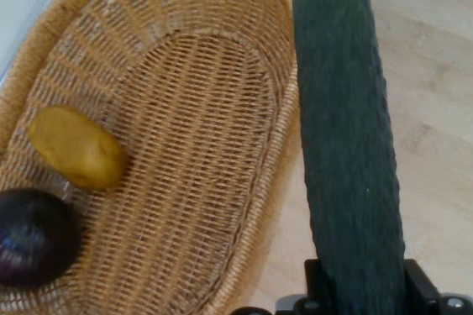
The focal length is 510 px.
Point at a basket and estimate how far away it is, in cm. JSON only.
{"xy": [176, 192], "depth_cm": 42.4}
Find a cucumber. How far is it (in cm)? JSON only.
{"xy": [348, 160], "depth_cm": 15.7}
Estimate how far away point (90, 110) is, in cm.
47.8
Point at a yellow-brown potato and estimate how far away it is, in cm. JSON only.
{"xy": [76, 148], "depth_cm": 40.2}
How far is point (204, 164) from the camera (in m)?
0.42
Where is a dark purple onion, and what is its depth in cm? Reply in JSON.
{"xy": [34, 238], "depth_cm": 38.4}
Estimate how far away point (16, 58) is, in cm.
43.8
